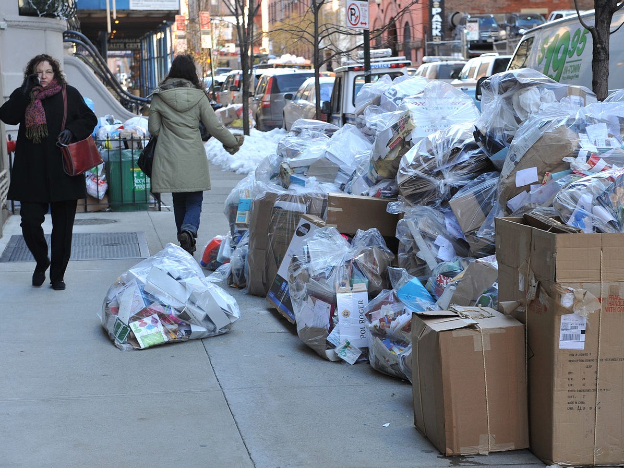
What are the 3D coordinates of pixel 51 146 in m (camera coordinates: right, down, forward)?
(-2.02, -0.68, 6.59)

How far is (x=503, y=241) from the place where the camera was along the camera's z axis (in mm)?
3865

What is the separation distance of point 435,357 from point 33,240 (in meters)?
4.21

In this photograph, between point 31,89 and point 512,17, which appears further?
point 512,17

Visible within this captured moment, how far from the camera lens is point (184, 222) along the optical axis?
7.69 meters

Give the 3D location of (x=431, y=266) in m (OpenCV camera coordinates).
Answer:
(0.74, 0.20, 5.16)

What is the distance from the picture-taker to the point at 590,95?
549cm

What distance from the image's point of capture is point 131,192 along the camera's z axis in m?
11.0

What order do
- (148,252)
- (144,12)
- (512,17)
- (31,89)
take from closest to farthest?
(31,89), (148,252), (144,12), (512,17)

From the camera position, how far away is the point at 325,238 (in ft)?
18.1

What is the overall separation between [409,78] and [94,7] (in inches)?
727

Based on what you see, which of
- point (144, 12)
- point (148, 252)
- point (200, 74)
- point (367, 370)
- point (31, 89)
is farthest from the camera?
point (200, 74)

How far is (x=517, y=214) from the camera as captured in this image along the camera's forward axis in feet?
15.1

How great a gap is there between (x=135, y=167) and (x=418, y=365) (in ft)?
25.1

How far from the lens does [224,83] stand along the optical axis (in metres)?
32.5

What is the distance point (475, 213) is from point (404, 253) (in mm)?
560

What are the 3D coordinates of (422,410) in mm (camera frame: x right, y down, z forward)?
(504, 806, 3831)

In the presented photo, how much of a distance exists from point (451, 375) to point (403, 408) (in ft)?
2.63

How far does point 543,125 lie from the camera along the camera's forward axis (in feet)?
15.7

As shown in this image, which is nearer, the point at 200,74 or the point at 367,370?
the point at 367,370

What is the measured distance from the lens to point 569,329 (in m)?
3.39

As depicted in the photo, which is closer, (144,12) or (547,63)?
(547,63)

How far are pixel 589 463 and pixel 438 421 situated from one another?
65 cm
